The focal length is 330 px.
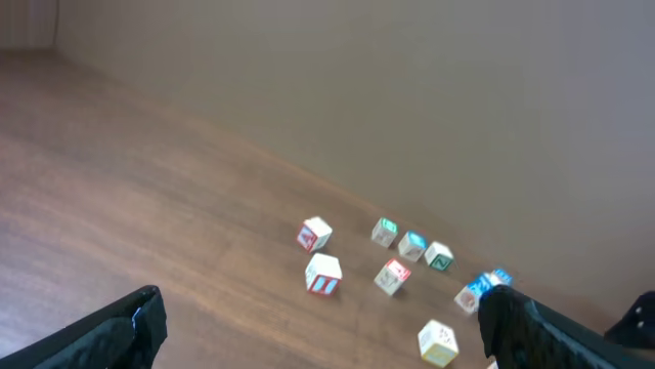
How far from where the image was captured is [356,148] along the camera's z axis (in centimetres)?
61.2

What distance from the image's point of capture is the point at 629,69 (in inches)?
20.16

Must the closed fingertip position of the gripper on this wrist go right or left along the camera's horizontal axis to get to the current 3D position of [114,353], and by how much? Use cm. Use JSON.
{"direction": "left", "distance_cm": 4.7}

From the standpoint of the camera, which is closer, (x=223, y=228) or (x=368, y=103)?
(x=223, y=228)

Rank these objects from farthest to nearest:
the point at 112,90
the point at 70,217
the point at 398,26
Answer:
the point at 112,90, the point at 398,26, the point at 70,217

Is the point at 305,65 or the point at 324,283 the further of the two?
the point at 305,65

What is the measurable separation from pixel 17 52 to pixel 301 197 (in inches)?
19.88

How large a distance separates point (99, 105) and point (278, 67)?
28.3 centimetres

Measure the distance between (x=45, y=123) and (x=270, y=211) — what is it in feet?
0.974

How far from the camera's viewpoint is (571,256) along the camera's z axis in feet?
2.140

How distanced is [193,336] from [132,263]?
0.295 ft

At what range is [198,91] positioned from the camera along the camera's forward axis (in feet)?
1.977

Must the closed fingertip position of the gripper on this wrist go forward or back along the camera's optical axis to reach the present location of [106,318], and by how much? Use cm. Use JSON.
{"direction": "back", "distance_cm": 2.4}

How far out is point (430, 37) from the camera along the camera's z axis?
0.525 m

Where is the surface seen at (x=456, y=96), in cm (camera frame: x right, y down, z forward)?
(21.5, -14.9, 55.7)

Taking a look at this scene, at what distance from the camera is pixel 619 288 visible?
26.36 inches

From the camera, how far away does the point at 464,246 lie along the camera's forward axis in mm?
669

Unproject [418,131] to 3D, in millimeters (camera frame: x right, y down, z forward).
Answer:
(158, -95, 587)

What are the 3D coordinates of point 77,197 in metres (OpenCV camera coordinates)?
(-0.253, 0.012, 0.330)

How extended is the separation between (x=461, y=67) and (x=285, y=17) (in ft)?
0.974

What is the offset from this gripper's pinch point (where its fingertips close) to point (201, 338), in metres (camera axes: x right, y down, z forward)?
(-0.102, 0.089, 0.170)

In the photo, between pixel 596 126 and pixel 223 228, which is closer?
pixel 223 228

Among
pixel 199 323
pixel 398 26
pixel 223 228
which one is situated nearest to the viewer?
pixel 199 323

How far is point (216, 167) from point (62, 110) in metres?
0.213

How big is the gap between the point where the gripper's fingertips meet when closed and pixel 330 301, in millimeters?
289

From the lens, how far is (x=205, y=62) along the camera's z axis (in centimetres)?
58.0

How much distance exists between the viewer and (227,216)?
1.350 feet
